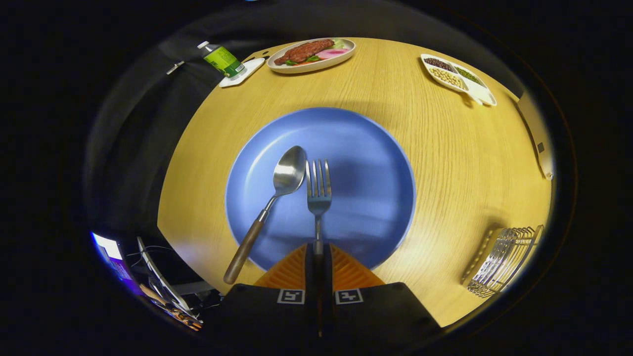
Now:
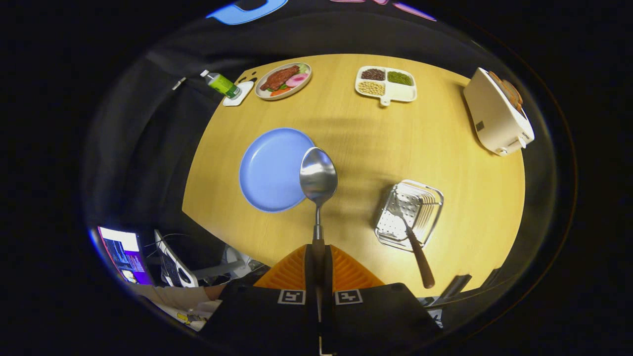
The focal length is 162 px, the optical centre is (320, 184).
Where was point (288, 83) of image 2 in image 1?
[319, 55]
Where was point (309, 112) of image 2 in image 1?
[365, 91]
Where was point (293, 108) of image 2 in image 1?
[332, 83]
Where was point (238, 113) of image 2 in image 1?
[237, 95]
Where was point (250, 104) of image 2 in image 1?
[257, 82]
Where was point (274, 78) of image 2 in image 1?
[297, 49]
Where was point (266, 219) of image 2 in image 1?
hidden
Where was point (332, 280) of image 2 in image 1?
on the gripper
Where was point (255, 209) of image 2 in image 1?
hidden
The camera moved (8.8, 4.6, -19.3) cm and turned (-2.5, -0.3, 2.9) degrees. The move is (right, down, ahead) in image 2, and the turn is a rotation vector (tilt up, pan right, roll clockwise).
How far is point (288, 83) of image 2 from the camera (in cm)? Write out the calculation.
Match in image 1: (319, 55)
Lens distortion: too large to triangulate
Estimated depth ≈ 41.2 cm
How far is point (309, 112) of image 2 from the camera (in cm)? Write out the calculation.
Match in image 1: (365, 91)
Lens distortion: too large to triangulate
Estimated depth ≈ 38.2 cm
